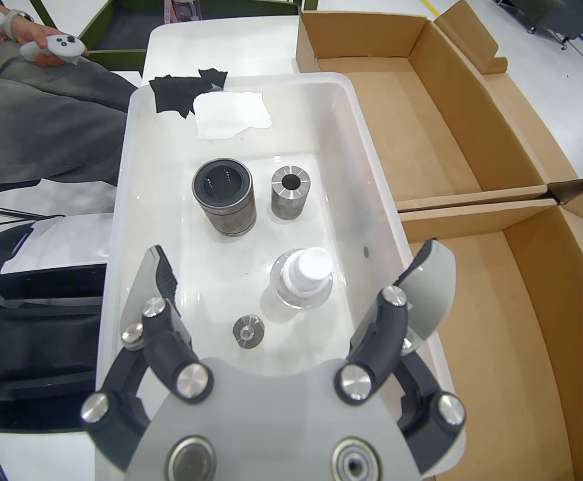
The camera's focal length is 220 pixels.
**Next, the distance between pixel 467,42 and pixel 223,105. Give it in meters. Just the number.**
0.465

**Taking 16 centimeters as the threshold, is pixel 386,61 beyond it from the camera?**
yes

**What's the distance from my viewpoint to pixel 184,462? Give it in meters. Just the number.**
0.043

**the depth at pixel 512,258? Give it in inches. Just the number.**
9.6

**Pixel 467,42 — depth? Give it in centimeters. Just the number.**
34.6

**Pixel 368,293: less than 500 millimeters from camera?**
yes

